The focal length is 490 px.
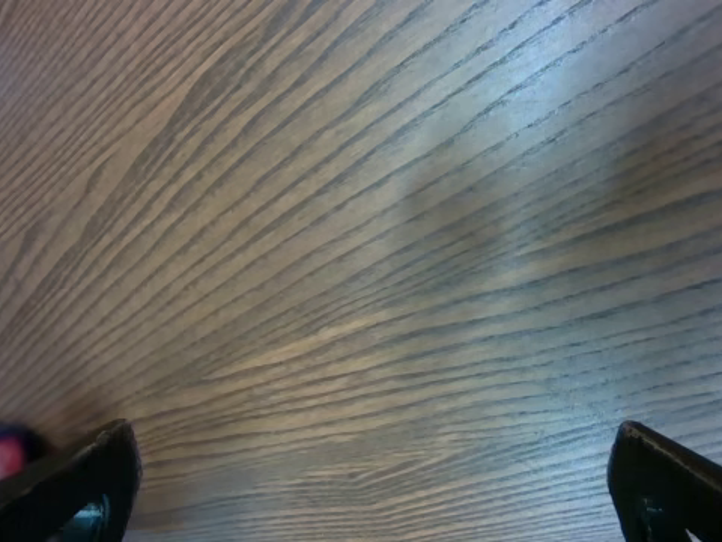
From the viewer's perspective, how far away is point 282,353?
0.771ft

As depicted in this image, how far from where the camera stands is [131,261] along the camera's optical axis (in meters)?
0.26

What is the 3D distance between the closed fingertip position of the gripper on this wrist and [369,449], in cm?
14.7

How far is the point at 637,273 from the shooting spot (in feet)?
0.52

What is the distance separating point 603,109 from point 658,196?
0.105 ft

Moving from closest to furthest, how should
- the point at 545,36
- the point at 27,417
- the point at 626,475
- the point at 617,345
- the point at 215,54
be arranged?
1. the point at 626,475
2. the point at 545,36
3. the point at 617,345
4. the point at 215,54
5. the point at 27,417

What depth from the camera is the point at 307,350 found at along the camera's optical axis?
228mm

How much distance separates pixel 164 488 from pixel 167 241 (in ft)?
0.57

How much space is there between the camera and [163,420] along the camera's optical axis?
0.29 meters

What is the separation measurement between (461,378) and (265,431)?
4.55 inches

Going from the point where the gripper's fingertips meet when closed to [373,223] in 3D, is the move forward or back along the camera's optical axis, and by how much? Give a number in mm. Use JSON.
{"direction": "forward", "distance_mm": 98}

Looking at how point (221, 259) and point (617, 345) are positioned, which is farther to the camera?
point (221, 259)

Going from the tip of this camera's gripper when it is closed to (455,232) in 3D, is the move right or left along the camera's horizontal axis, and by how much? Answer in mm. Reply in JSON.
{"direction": "right", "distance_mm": 33}

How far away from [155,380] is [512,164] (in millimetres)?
228

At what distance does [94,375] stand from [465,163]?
0.866 feet

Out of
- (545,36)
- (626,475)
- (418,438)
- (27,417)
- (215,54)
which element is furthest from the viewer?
(27,417)

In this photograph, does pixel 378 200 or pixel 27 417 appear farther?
pixel 27 417

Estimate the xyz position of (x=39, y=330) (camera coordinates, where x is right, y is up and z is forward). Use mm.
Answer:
(-204, -38, 313)

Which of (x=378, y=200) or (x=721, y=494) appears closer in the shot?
(x=721, y=494)

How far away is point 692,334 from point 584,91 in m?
0.09

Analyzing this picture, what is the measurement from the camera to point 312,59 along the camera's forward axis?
0.594 feet

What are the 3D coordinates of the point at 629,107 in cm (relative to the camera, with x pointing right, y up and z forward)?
(8.2, 5.0, 14.5)

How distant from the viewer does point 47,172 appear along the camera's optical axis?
261 mm

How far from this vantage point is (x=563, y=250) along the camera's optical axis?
0.17 meters

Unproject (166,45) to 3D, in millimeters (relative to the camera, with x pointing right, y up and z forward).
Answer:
(-82, 94, 205)

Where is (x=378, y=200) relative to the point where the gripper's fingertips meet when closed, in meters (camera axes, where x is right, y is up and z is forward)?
(0.005, 0.061, 0.094)

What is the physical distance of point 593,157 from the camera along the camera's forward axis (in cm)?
15.3
